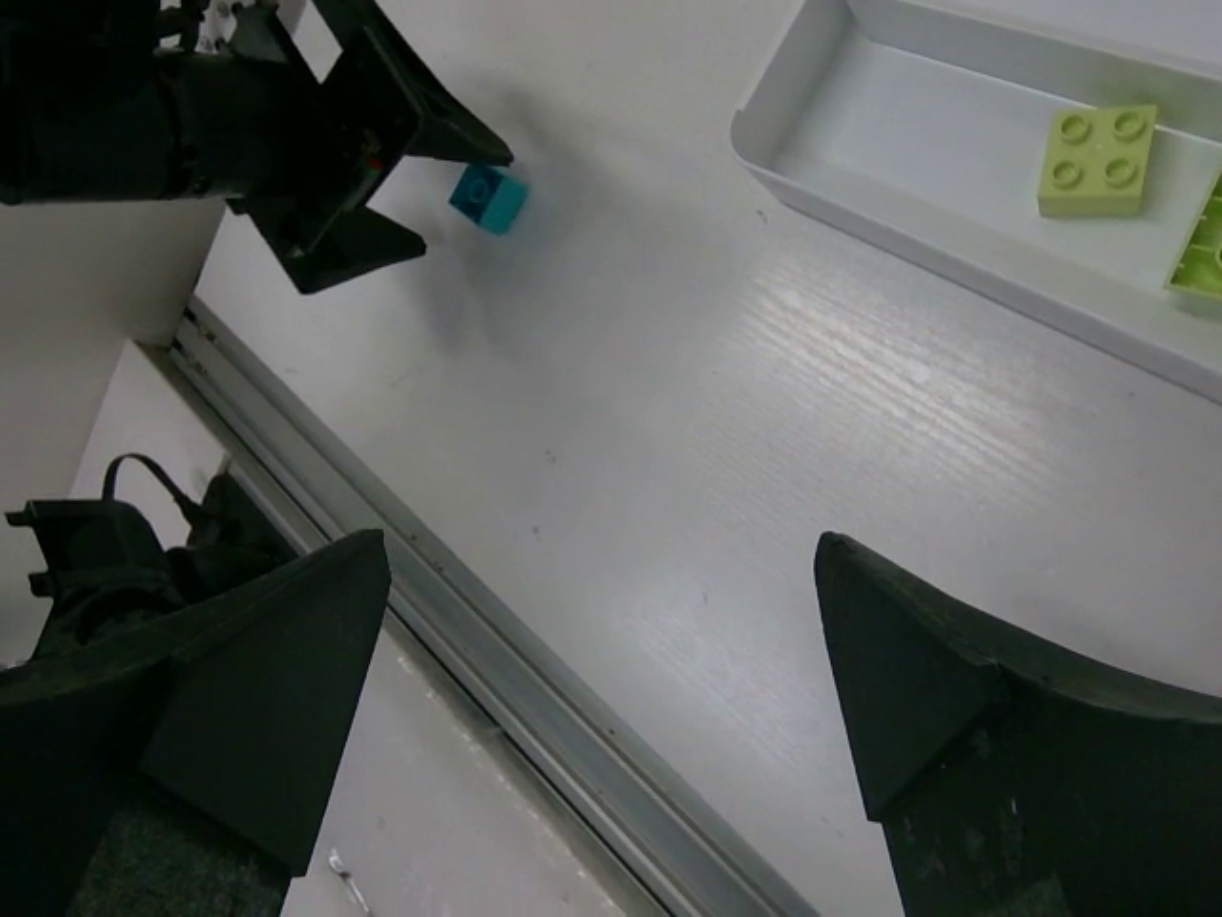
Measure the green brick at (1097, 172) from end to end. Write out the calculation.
Actual span ≈ 3.5 cm
Opposite edges: (1097, 109), (1097, 214)
Span in the image = 214 - 109 = 105 px
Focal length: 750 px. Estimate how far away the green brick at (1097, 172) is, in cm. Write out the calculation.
Distance = focal length · actual span / span in the image = 750 · 3.5 / 105 = 25.0 cm
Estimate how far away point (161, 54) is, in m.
0.277
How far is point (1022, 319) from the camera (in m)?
0.283
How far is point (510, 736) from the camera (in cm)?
41.1
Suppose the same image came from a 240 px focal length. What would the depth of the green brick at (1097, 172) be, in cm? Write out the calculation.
Distance = focal length · actual span / span in the image = 240 · 3.5 / 105 = 8.0 cm
